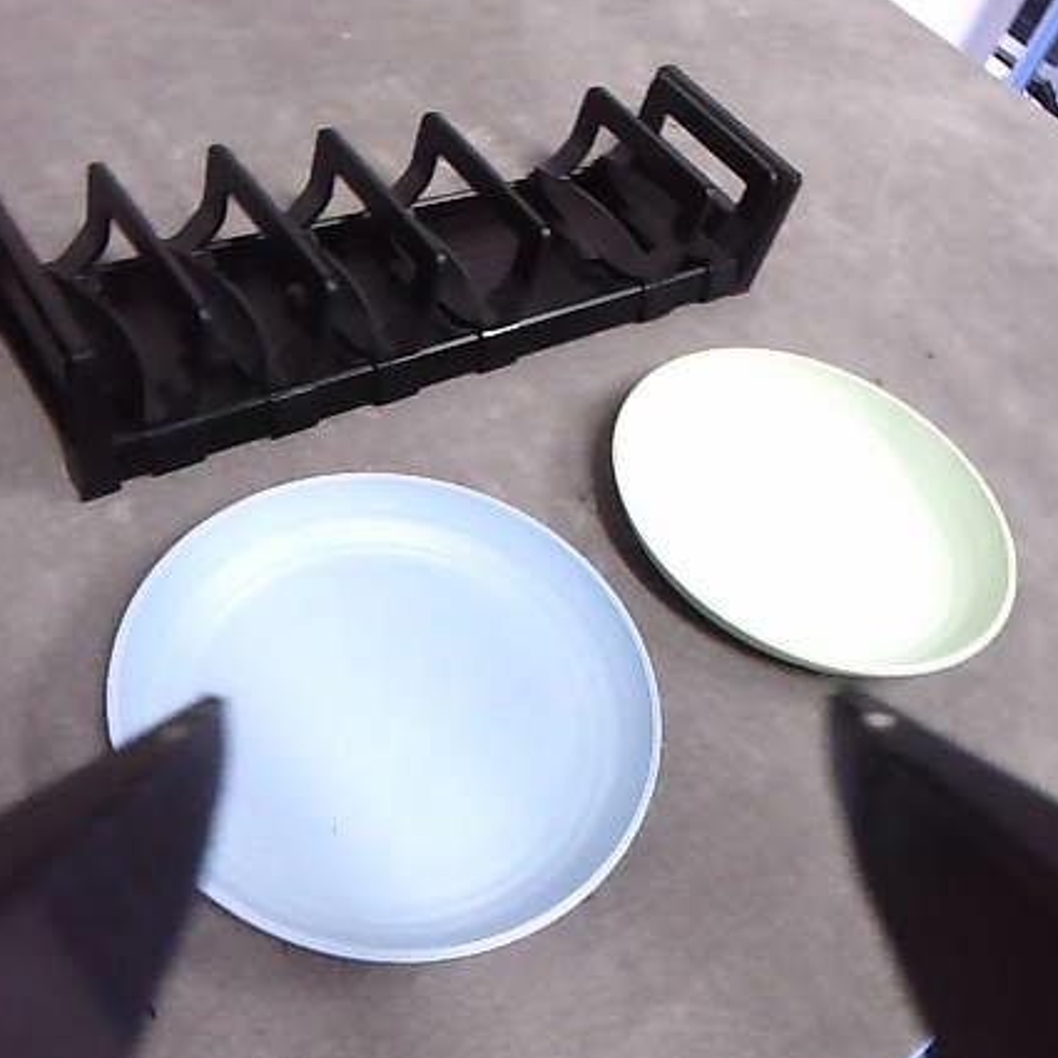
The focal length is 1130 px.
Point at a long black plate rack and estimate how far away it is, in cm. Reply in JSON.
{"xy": [180, 349], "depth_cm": 49.3}
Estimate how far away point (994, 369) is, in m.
0.685
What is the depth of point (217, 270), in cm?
54.3
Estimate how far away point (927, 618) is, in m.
0.535
